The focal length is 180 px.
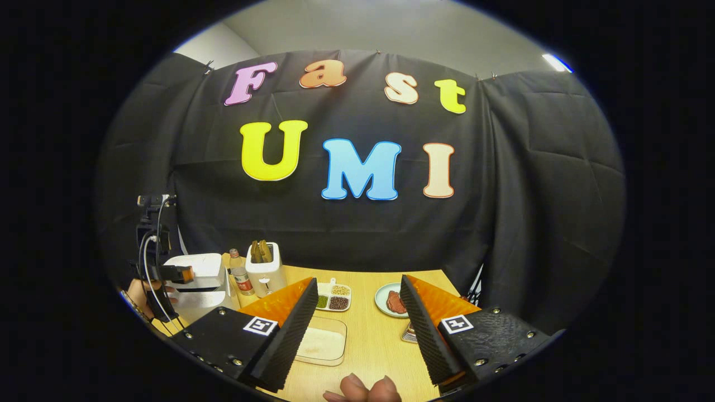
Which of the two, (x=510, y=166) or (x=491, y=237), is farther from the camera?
(x=491, y=237)

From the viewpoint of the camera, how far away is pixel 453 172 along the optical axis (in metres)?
0.80

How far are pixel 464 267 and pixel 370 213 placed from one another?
67.1 centimetres

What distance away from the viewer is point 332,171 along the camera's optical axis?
0.74 m

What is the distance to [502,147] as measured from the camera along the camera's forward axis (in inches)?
27.08

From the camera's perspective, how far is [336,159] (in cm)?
73.5

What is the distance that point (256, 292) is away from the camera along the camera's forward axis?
1.527 ft

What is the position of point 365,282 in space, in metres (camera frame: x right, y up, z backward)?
(0.020, -0.359, -0.670)

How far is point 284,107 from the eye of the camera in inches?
25.64

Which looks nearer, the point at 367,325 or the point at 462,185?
the point at 367,325

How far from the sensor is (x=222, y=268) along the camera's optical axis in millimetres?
394

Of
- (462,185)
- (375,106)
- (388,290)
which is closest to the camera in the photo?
(388,290)

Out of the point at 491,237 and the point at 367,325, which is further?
the point at 491,237

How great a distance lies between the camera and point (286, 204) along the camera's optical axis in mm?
740

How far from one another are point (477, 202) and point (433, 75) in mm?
868

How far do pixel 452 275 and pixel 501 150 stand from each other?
84.7 centimetres

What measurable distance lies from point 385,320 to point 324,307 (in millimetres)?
202

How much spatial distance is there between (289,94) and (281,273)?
85.9 cm

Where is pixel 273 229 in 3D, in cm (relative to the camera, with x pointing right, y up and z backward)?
(-39.4, -12.7, -75.3)

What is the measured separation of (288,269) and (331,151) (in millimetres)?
618

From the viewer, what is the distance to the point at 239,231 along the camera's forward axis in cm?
72.8

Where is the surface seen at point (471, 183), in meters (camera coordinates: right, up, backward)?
(0.591, 0.129, -0.819)

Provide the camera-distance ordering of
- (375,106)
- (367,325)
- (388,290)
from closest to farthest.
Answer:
(367,325) < (388,290) < (375,106)
